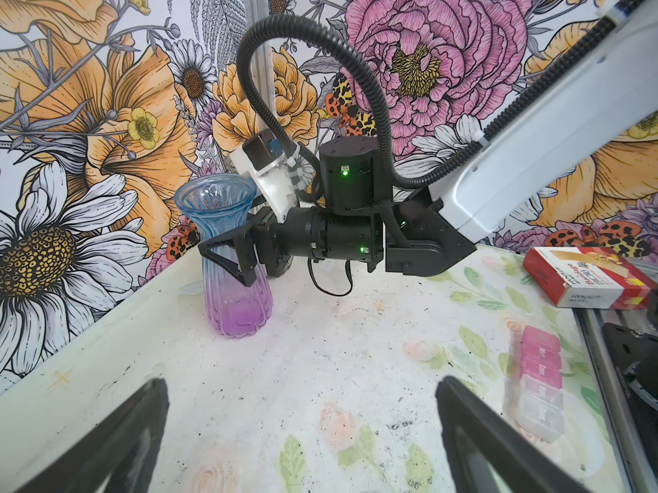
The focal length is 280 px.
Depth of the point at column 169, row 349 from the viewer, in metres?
About 0.408 metres
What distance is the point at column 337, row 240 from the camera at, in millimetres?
About 305 millimetres
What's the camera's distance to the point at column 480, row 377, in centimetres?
About 40.3 centimetres
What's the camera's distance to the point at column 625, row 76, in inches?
About 7.1 inches
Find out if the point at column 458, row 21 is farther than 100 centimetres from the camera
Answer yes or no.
No
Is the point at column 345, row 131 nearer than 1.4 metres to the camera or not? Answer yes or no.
Yes
